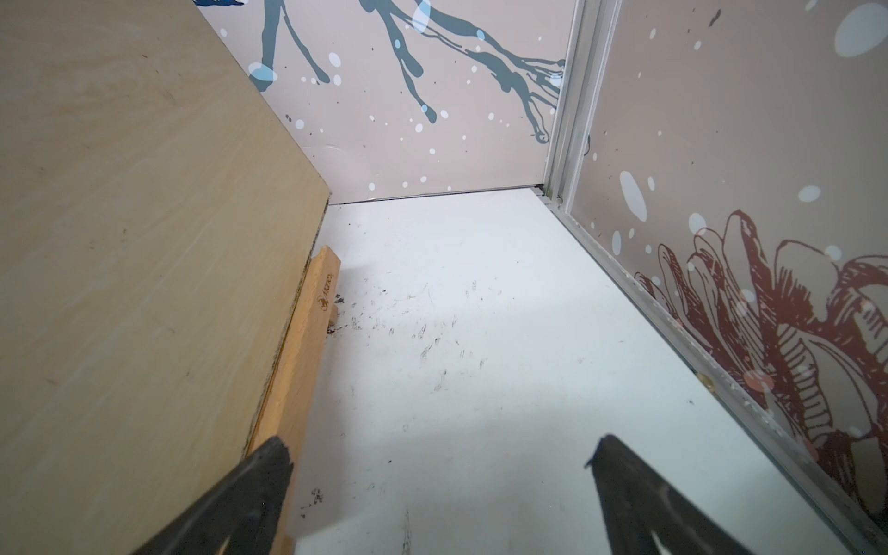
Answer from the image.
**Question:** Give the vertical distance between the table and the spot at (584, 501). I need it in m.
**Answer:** 0.000

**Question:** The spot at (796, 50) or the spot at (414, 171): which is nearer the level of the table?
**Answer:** spot at (414, 171)

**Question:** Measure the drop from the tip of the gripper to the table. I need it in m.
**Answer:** 0.100

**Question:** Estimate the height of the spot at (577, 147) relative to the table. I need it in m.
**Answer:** 0.049

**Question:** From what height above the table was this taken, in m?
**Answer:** 0.199

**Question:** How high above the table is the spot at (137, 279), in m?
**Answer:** 0.118

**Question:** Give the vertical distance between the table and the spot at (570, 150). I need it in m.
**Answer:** 0.043

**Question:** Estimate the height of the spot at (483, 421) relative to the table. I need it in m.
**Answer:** 0.000

